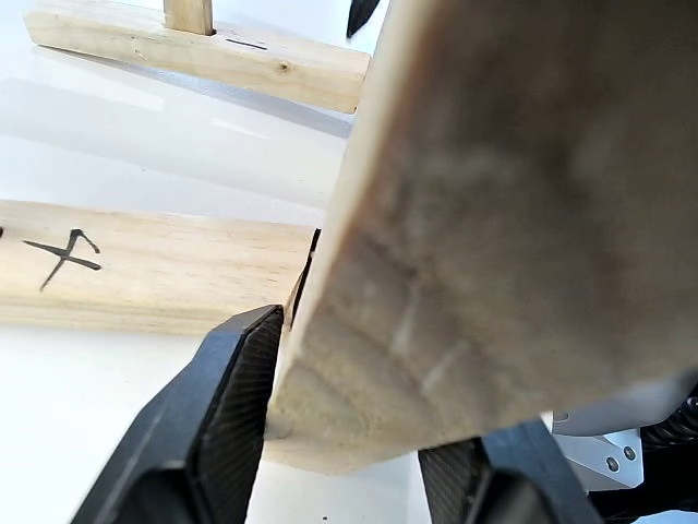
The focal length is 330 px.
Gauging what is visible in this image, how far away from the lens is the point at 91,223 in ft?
0.360

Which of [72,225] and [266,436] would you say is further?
[72,225]

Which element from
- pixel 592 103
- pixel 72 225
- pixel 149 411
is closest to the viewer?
pixel 592 103

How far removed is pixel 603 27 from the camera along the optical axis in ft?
0.105

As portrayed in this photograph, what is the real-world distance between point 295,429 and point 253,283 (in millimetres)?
60

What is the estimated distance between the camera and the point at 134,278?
0.112m

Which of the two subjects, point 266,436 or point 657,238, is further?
point 266,436

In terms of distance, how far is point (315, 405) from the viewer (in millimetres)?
69

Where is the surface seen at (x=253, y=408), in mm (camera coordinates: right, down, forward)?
(-19, 25, 67)

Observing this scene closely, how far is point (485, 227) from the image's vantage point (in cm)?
4.2

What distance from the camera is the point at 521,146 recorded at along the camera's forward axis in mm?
37

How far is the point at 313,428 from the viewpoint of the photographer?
0.068 metres

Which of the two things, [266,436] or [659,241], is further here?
[266,436]

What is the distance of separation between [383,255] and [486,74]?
0.025m

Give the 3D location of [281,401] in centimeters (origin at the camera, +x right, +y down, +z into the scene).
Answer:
(-1.3, 2.3, 6.6)

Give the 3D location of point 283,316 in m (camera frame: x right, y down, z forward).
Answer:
(-0.015, 0.007, 0.075)

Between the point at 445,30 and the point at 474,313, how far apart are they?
0.036m

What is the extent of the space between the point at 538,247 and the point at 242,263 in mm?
103

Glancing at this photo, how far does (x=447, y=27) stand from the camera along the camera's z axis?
39mm

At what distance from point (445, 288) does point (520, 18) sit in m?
0.031

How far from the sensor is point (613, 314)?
0.063 m

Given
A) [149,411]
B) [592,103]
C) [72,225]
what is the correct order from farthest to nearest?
[72,225] > [149,411] > [592,103]
